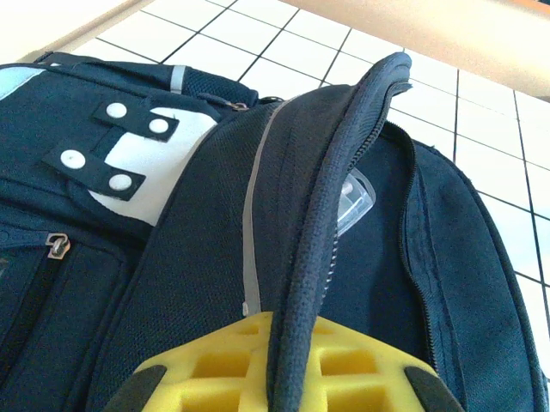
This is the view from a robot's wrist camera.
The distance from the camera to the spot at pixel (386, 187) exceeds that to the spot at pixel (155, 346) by 11.4 centimetres.
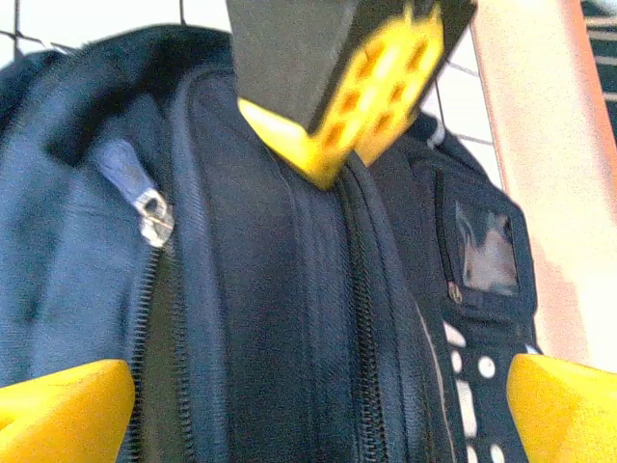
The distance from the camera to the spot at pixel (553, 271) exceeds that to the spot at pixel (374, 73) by 36.7 centimetres.
